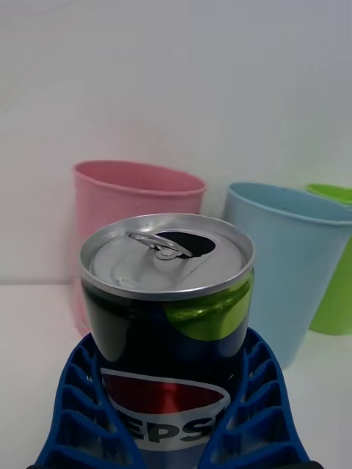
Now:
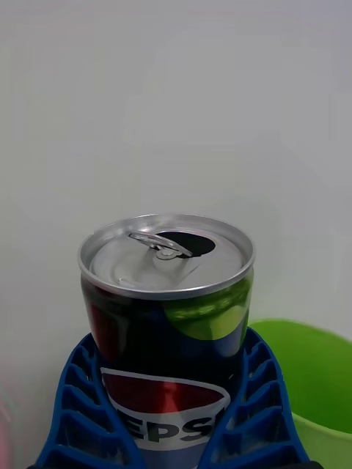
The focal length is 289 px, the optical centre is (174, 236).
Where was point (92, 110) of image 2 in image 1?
[251, 17]
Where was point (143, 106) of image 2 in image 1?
[278, 16]
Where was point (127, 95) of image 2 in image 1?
[270, 9]
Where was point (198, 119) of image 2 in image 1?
[308, 27]
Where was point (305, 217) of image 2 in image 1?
out of view
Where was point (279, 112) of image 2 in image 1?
out of view
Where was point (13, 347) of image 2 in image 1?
[186, 158]
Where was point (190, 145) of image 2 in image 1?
[300, 45]
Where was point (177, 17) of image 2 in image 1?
out of view
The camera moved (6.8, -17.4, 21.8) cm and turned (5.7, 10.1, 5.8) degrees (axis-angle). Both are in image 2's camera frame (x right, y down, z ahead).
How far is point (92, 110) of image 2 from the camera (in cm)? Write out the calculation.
Match in image 1: (251, 17)
Lens distortion: small
Corrected for the turn = (251, 17) rotated by (-5.7, -10.1, -5.8) degrees = (176, 60)
Parallax in x = 176 - 92 = 84 px
Pixels from centre = 176 - 174 = 2 px
Depth = (focal length * move right - pixels from centre * move ahead) / parallax = (289 * 6.8 - 2 * 21.8) / 84 = (1965.2 - 43.6) / 84 = 1921.6 / 84 = 22.9 cm
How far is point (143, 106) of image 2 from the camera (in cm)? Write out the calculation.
Match in image 1: (278, 16)
Lens distortion: small
Corrected for the turn = (278, 16) rotated by (-5.7, -10.1, -5.8) degrees = (200, 60)
Parallax in x = 200 - 143 = 57 px
Pixels from centre = 200 - 174 = 26 px
Depth = (focal length * move right - pixels from centre * move ahead) / parallax = (289 * 6.8 - 26 * 21.8) / 57 = (1965.2 - 566.8) / 57 = 1398.4 / 57 = 24.5 cm
